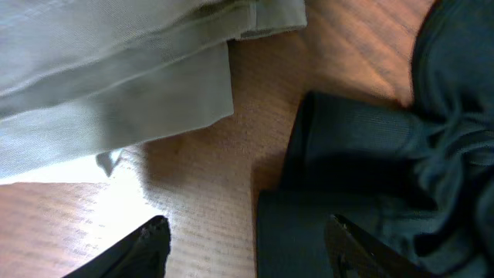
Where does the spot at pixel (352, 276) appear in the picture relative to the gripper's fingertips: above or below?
In the picture, the spot at pixel (352, 276) is below the gripper's fingertips.
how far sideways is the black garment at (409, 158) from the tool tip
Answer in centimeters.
Estimate: 9.5 centimeters right.
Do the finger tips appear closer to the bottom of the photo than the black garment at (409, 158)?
Yes.
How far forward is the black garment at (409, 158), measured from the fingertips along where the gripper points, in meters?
0.056 meters along the approach axis.
